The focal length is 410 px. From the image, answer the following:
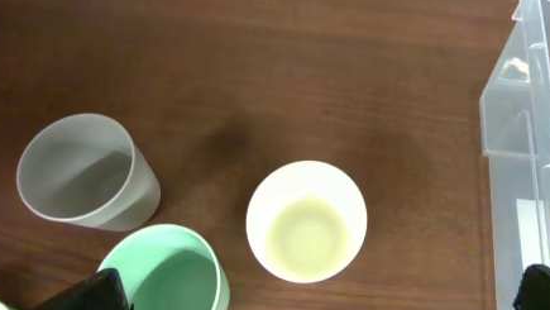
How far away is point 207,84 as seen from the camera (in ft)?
1.35

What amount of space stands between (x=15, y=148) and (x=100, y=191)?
0.326ft

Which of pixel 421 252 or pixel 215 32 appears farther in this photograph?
pixel 215 32

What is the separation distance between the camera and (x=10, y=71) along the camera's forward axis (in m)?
0.44

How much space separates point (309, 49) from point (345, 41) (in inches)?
1.55

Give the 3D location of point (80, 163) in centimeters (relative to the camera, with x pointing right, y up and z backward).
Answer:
(-15.2, -0.7, -34.6)

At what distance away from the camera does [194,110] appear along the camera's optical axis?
0.40 meters

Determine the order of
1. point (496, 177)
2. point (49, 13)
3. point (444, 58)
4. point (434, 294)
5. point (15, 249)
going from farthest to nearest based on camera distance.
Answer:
point (49, 13) → point (444, 58) → point (15, 249) → point (496, 177) → point (434, 294)

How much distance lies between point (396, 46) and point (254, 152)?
18.2cm

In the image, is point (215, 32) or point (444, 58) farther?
point (215, 32)

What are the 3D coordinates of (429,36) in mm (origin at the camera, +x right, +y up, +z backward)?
(161, 124, -408)

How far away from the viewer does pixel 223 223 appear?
35.7cm

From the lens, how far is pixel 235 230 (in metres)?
0.35

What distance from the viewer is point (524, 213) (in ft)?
1.06

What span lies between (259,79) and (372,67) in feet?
0.37

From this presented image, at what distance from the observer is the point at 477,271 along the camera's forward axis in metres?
0.32

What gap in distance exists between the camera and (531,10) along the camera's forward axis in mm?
248

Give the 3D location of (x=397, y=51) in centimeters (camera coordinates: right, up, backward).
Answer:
(12.6, 10.6, -40.5)

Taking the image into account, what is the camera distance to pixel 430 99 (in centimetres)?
38.0

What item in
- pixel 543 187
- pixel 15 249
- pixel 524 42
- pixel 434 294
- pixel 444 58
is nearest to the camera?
pixel 543 187

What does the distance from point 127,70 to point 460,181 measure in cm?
33.9

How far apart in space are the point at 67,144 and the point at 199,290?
14.7 centimetres

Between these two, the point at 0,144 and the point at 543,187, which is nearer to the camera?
the point at 543,187
